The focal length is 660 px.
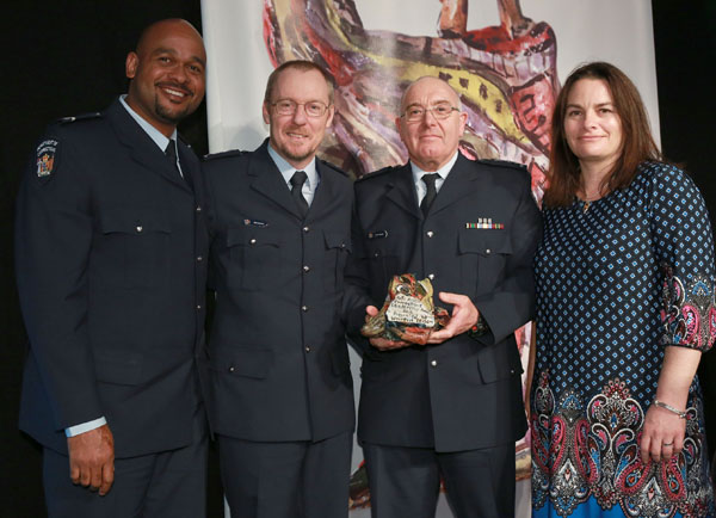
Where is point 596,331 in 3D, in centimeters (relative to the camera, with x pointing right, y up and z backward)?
(64, -19, -177)

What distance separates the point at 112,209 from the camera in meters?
1.75

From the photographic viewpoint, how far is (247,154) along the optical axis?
2.17 meters

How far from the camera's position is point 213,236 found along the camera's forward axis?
206cm

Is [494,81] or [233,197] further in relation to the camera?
[494,81]

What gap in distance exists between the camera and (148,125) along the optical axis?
191cm

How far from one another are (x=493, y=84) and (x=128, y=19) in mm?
1606

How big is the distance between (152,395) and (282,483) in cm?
47

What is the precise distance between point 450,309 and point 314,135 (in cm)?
70

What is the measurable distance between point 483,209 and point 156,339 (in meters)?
1.06

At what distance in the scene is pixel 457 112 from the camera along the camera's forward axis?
2152mm

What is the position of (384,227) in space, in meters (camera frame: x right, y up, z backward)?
(0.09, 0.10, -2.15)

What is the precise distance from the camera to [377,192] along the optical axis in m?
2.21

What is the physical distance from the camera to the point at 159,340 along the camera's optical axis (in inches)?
71.3

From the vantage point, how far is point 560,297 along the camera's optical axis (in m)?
1.87

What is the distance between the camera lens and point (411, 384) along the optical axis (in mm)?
2014

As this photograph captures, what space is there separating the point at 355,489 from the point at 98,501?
4.35 ft

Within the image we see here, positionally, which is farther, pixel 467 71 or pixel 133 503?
pixel 467 71

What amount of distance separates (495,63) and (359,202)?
1270mm

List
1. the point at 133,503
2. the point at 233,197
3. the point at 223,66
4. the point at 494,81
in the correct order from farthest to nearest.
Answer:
the point at 494,81
the point at 223,66
the point at 233,197
the point at 133,503

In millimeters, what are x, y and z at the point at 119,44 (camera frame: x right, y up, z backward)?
(-869, 782, -2398)

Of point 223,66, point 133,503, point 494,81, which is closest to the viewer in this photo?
point 133,503

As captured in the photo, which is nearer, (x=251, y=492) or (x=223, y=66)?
(x=251, y=492)
